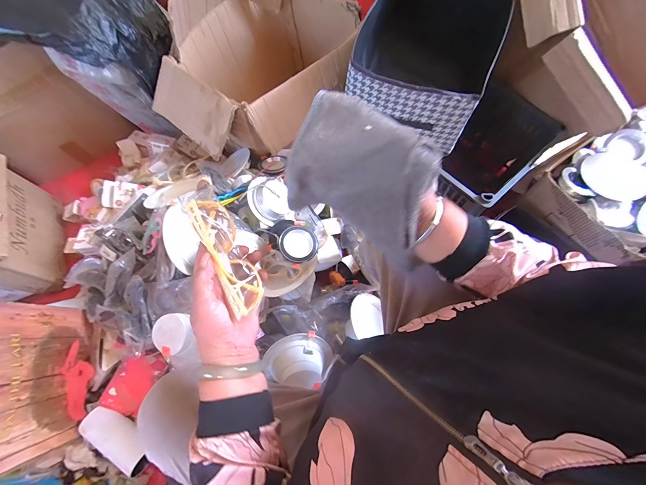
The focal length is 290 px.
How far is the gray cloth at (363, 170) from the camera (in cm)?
32.0
